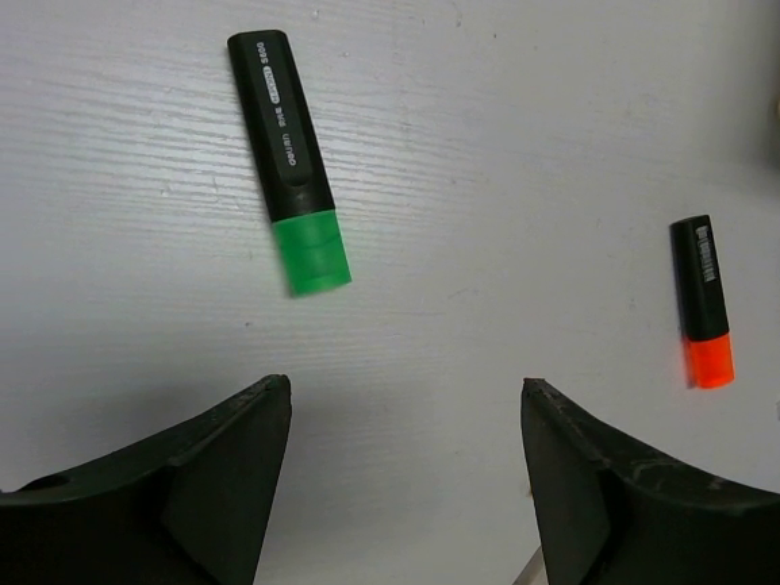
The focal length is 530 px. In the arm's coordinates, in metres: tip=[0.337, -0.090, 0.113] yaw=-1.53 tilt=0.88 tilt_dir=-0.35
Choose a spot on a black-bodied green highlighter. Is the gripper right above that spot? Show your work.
Black-bodied green highlighter: at (299, 196)
Spot straight below the gripper: (319, 347)
Offset right in the image ≈ -0.011 m
Offset up in the image ≈ 0.065 m
Image right, in the arm's axes = (cos(yaw), sin(yaw)) = (cos(-1.53), sin(-1.53)) = (0.041, -0.999)
Image up, in the arm's axes = (-sin(yaw), cos(yaw)) = (0.999, 0.041)
Move = offset right × image right + offset up × image up = -0.011 × (0.041, -0.999) + 0.065 × (0.999, 0.041) = (0.064, 0.014) m
Target = tip + move = (0.337, -0.090) + (0.064, 0.014) = (0.401, -0.076) m
Distance to move = √(0.064² + 0.014²) = 0.066 m
Lined up (within 0.02 m)? 0.066 ≥ 0.02, so no
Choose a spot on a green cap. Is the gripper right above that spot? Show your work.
Green cap: at (307, 239)
Spot straight below the gripper: (319, 347)
Offset right in the image ≈ -0.008 m
Offset up in the image ≈ 0.047 m
Image right, in the arm's axes = (cos(yaw), sin(yaw)) = (cos(-1.53), sin(-1.53)) = (0.041, -0.999)
Image up, in the arm's axes = (-sin(yaw), cos(yaw)) = (0.999, 0.041)
Move = offset right × image right + offset up × image up = -0.008 × (0.041, -0.999) + 0.047 × (0.999, 0.041) = (0.047, 0.010) m
Target = tip + move = (0.337, -0.090) + (0.047, 0.010) = (0.384, -0.080) m
Distance to move = √(0.047² + 0.010²) = 0.048 m
Lined up (within 0.02 m)? 0.048 ≥ 0.02, so no
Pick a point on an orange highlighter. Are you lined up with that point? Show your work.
Orange highlighter: at (695, 257)
Spot straight below the gripper: (319, 347)
Offset right in the image ≈ 0.218 m
Offset up in the image ≈ 0.043 m
Image right, in the arm's axes = (cos(yaw), sin(yaw)) = (cos(-1.53), sin(-1.53)) = (0.041, -0.999)
Image up, in the arm's axes = (-sin(yaw), cos(yaw)) = (0.999, 0.041)
Move = offset right × image right + offset up × image up = 0.218 × (0.041, -0.999) + 0.043 × (0.999, 0.041) = (0.052, -0.216) m
Target = tip + move = (0.337, -0.090) + (0.052, -0.216) = (0.389, -0.306) m
Distance to move = √(0.052² + (-0.216)²) = 0.222 m
Lined up (within 0.02 m)? 0.222 ≥ 0.02, so no
